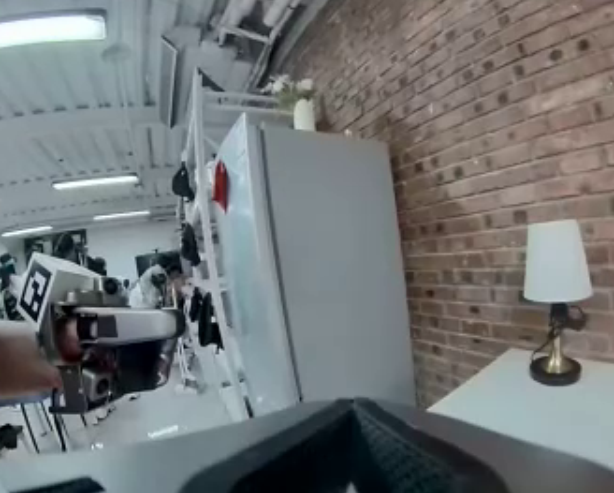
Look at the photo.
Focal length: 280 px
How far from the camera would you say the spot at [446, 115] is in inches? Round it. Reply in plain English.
The depth of the spot at [446, 115] is 33 in.
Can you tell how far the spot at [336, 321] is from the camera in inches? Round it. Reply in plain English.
The z-distance from the camera to the spot at [336, 321] is 34 in.
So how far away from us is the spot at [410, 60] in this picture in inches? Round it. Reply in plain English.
The spot at [410, 60] appears at a camera distance of 37 in.
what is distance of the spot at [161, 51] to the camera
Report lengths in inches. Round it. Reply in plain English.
The range from the camera to the spot at [161, 51] is 70 in.
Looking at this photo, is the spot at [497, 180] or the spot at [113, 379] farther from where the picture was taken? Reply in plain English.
Given the spot at [497, 180] and the spot at [113, 379], the farther one from the lens is the spot at [497, 180].
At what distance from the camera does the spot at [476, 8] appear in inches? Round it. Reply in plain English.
The range from the camera to the spot at [476, 8] is 26 in.
